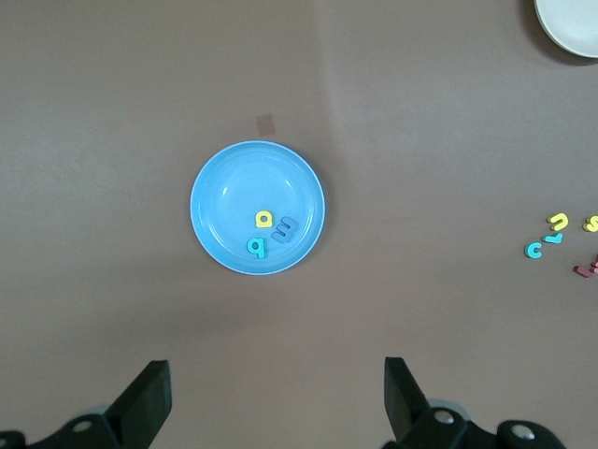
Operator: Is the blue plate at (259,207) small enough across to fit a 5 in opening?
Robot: Nope.
